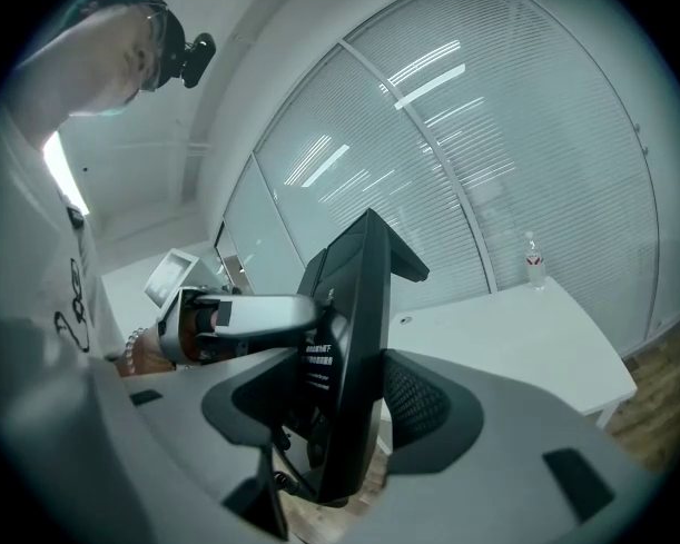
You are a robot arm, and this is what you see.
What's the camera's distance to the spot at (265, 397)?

2.8 inches.

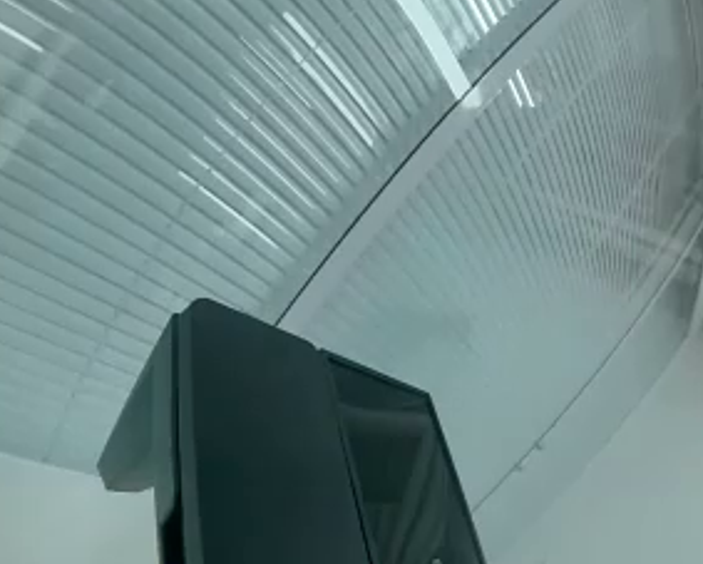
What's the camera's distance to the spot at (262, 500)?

3.2 inches.

